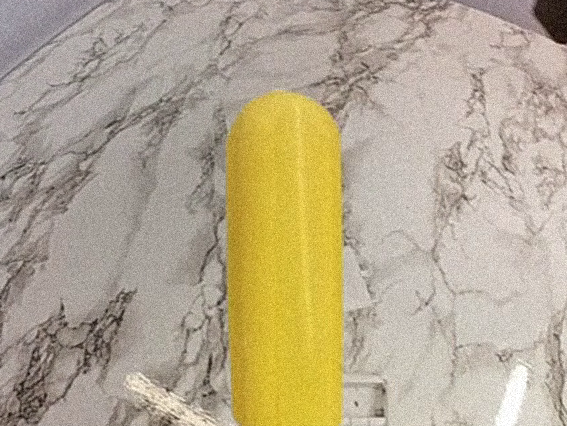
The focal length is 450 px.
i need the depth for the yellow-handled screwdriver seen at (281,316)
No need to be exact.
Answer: 7 centimeters
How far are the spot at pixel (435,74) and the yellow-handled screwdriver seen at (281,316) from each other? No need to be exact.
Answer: 46 centimeters
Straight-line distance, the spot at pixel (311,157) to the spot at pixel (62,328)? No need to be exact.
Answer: 28 centimeters
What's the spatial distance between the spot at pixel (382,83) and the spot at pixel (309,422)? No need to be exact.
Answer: 42 centimeters
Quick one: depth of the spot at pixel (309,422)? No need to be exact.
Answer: 7 centimeters
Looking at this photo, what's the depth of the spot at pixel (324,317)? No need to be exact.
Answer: 7 centimeters
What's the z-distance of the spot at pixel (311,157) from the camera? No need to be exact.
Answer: 7 centimeters
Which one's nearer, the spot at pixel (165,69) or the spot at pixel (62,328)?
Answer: the spot at pixel (62,328)
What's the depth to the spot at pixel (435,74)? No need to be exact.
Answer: 46 centimeters
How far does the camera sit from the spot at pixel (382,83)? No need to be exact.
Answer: 44 centimeters
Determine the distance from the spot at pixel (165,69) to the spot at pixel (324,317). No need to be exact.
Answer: 44 centimeters
